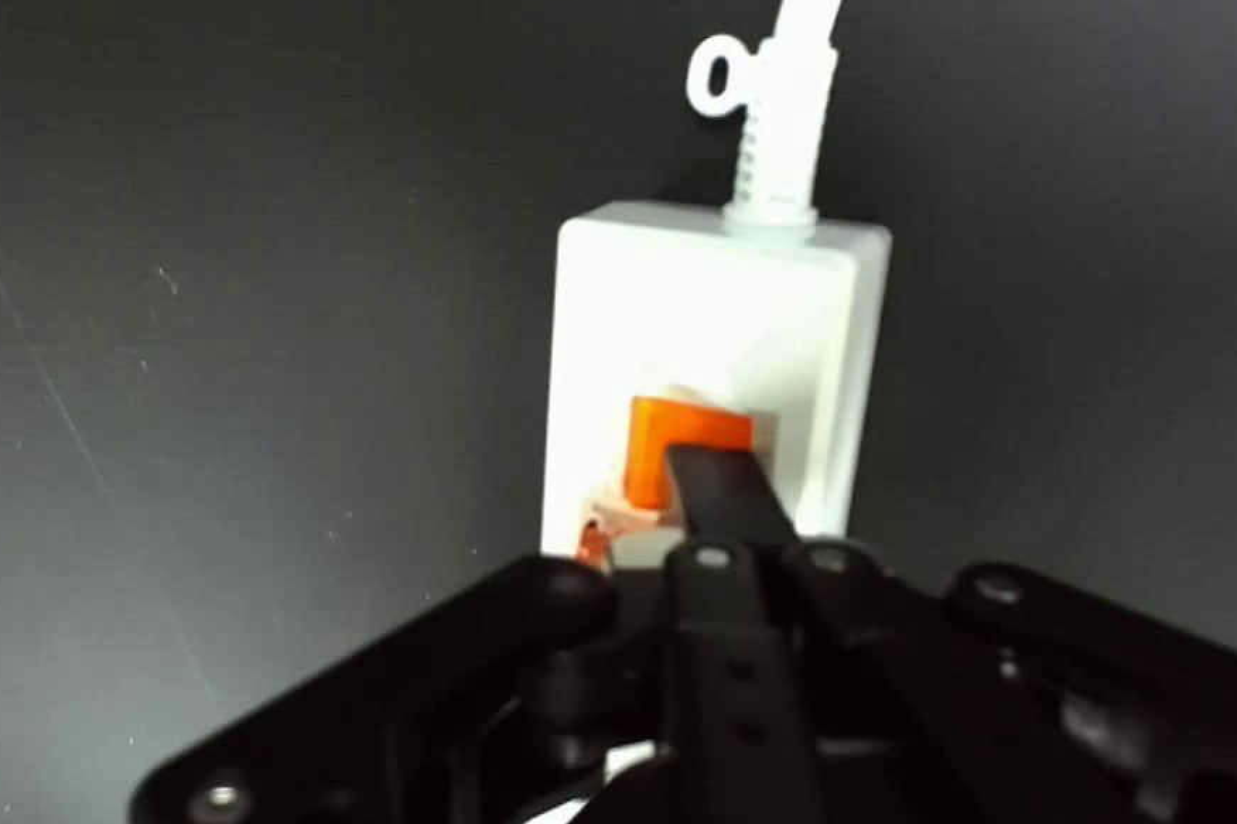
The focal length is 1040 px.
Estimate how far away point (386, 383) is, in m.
0.245
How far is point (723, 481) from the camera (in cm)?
15.4
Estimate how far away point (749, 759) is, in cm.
8.4
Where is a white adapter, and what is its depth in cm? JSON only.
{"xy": [720, 313], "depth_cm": 16.2}
